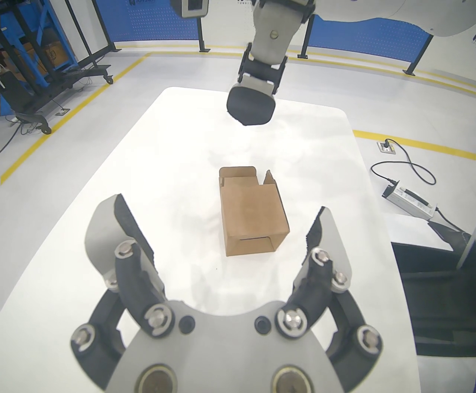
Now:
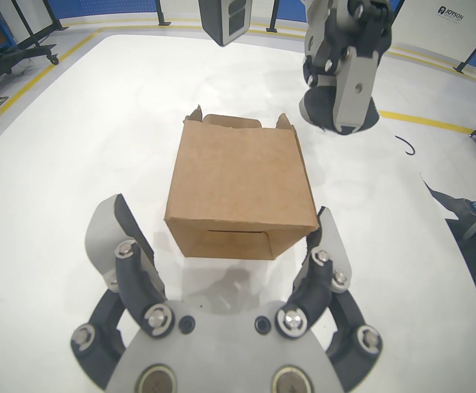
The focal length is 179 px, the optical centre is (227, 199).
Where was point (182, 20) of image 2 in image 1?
[220, 47]
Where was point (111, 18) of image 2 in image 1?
[158, 44]
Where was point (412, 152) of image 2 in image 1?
[433, 182]
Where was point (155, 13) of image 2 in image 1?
[197, 41]
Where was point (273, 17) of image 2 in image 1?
[304, 44]
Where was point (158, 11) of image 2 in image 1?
[200, 39]
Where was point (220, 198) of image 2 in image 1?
[229, 216]
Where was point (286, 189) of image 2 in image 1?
[257, 216]
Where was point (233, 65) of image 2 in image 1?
hidden
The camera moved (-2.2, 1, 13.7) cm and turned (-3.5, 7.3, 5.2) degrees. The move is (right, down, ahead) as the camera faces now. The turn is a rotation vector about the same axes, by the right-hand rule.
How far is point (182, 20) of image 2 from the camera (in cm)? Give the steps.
Same point in image 1: (220, 47)
Lens distortion: too large to triangulate
Depth: about 217.8 cm
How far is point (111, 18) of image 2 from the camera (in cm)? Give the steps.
Same point in image 1: (158, 44)
Lens distortion: too large to triangulate
Depth: about 216.2 cm
